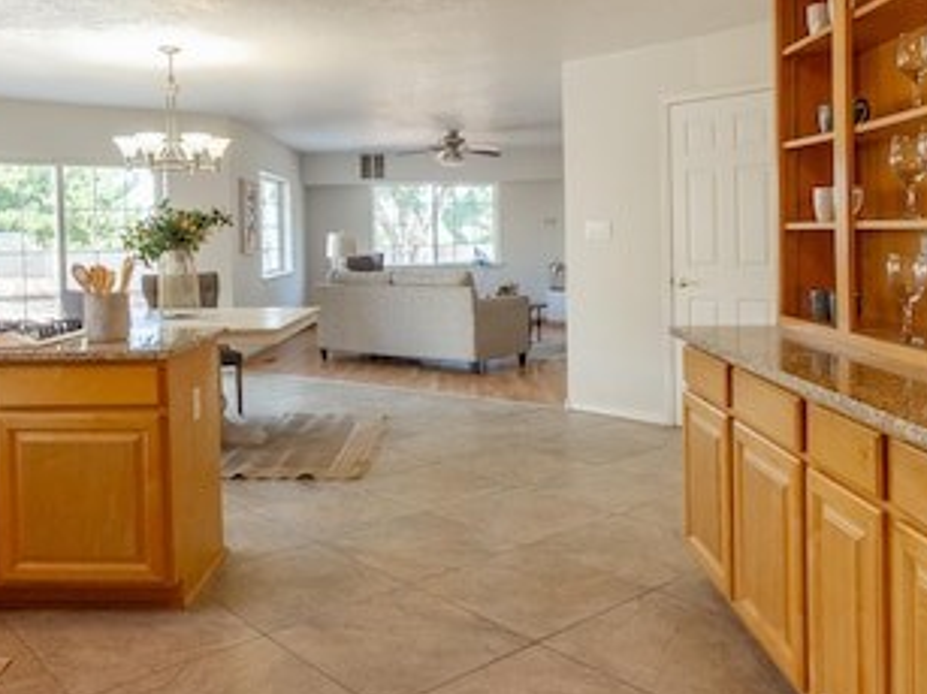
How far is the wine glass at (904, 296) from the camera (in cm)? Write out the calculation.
Edges: (896, 251), (908, 343)
Actual size ≈ 27.9 cm
Apparent size = √((908 − 896)² + (343 − 251)²) = 93 px
Focal length ≈ 870 px
Distance = focal length × actual size ÷ apparent size = 870 × 27.9 ÷ 93 = 261.0 cm
